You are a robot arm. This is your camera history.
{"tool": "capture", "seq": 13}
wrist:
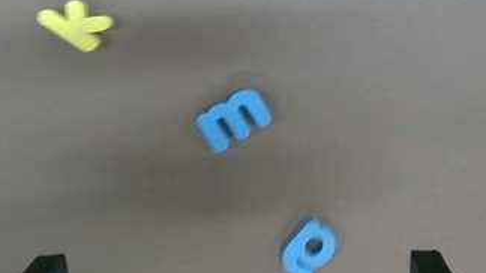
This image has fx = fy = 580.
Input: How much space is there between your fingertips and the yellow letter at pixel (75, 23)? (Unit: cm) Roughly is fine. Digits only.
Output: 19
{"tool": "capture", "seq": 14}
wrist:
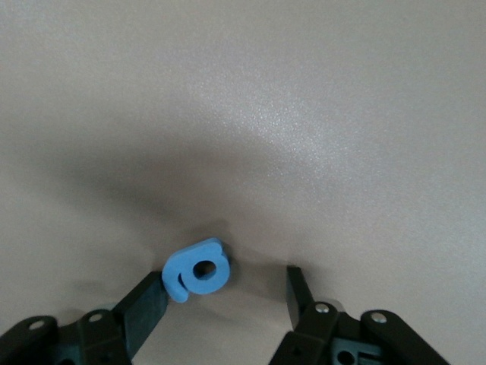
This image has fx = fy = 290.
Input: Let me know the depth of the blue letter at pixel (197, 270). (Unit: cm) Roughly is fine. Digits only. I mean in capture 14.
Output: 14
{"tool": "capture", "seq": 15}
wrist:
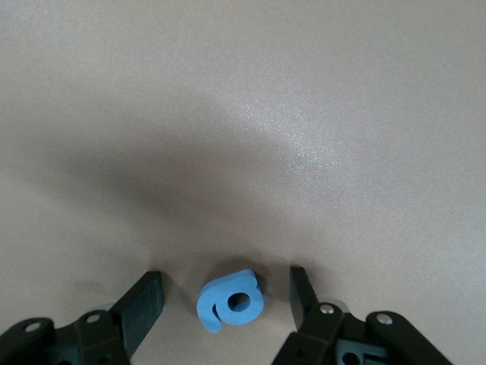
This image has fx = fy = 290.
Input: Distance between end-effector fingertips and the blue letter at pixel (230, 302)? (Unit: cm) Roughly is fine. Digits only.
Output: 2
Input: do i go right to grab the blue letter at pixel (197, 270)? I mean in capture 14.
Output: no
